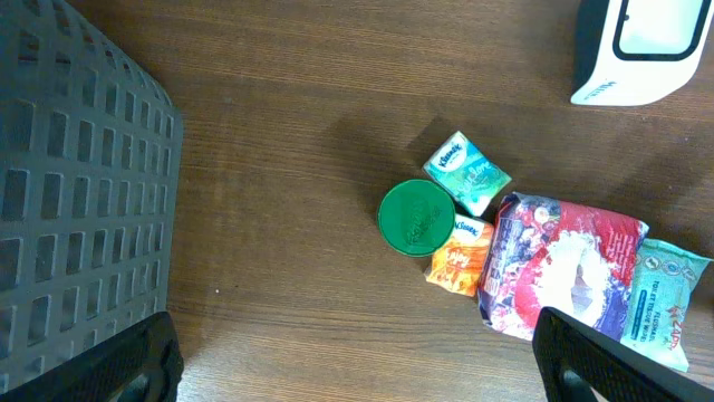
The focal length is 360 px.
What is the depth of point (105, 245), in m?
0.277
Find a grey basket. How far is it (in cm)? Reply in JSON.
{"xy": [93, 126], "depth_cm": 25.0}
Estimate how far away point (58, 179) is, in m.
0.223
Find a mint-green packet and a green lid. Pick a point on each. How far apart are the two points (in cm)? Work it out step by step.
Mint-green packet: pixel (457, 166), depth ≈ 36.1 cm
Green lid: pixel (417, 213), depth ≈ 31.0 cm
Difference across the image ≈ 6.6 cm
Depth difference = 36.1 - 31.0 = 5.1 cm
Total distance = √(difference across the image² + depth difference²) = √(6.6² + 5.1²) = 8.3 cm
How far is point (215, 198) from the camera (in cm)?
39.9
